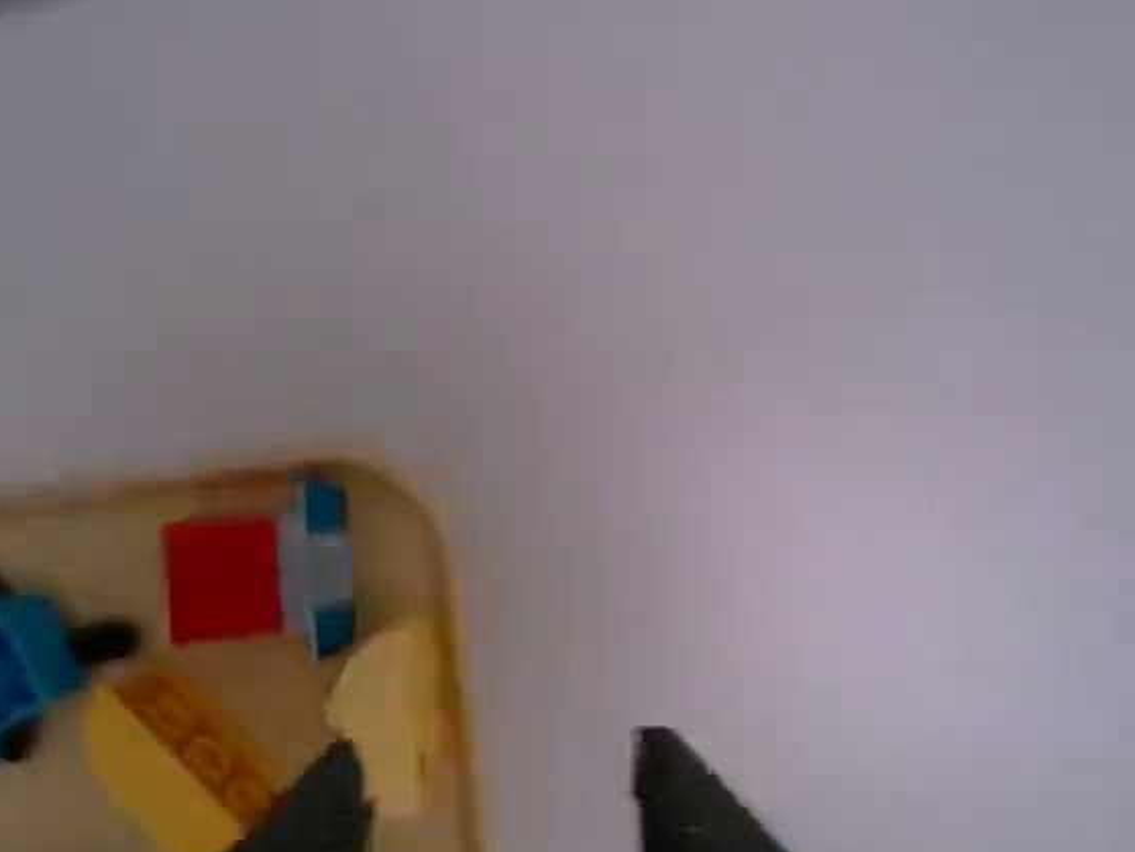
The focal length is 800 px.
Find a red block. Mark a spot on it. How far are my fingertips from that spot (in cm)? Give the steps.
Where the fingertips would meet: pixel (504, 777), depth ~ 9.5 cm
Red block: pixel (223, 561), depth ~ 21.3 cm
Forward = object depth - fingertip depth = 21.3 - 9.5 = 11.8 cm
Right of the fingertips ~ -7.5 cm
Down from the fingertips ~ -1.5 cm
Straight-line distance = sqrt(forward**2 + right**2 + down**2) = sqrt(11.8**2 + (-7.5)**2 + (-1.5)**2) = 14.1 cm
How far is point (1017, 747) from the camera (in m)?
0.211
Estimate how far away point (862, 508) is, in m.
0.215
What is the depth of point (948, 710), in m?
0.213
